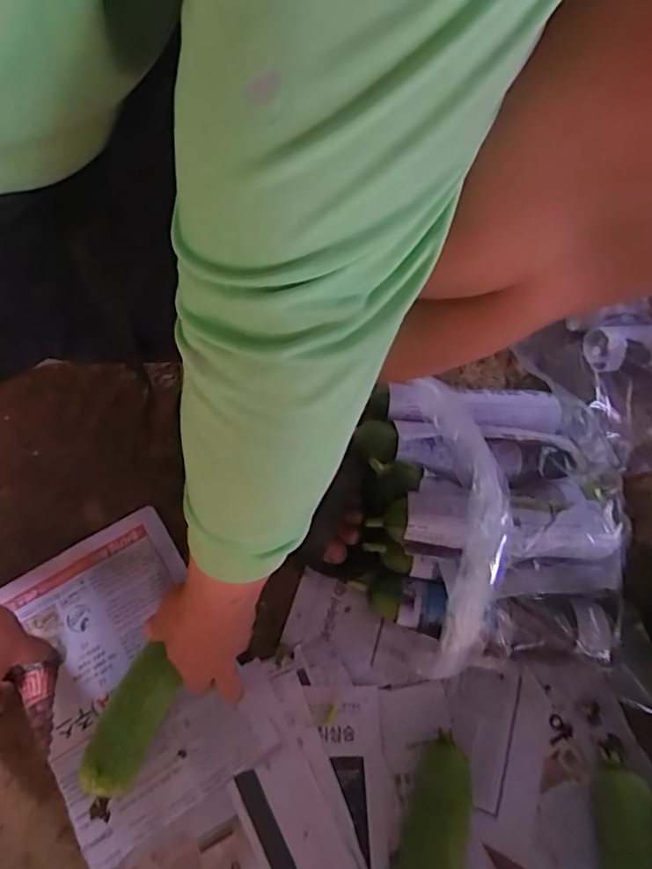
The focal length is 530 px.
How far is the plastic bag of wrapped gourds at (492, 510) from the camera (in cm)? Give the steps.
Edges: (434, 379), (434, 677)
Physical size ≈ 29.8 cm
Size in the image = 677 − 379 = 298 px
Distance from the camera = focal length × physical size ÷ size in the image = 530 × 29.8 ÷ 298 = 53.0 cm
